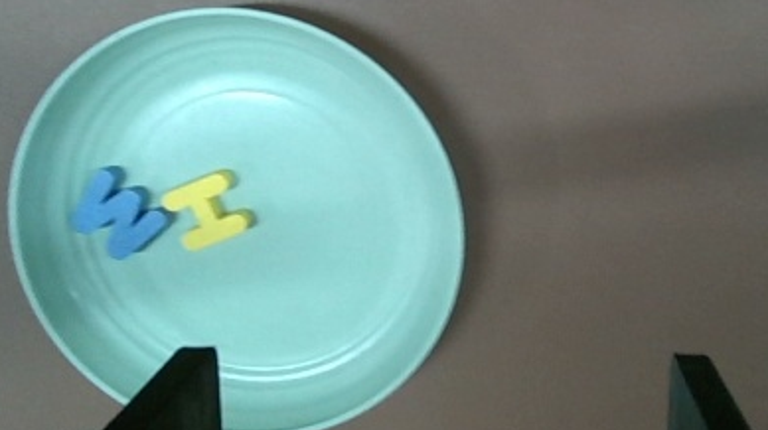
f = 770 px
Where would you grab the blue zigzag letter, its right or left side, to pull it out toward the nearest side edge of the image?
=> left
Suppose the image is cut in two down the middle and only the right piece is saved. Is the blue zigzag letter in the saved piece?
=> no
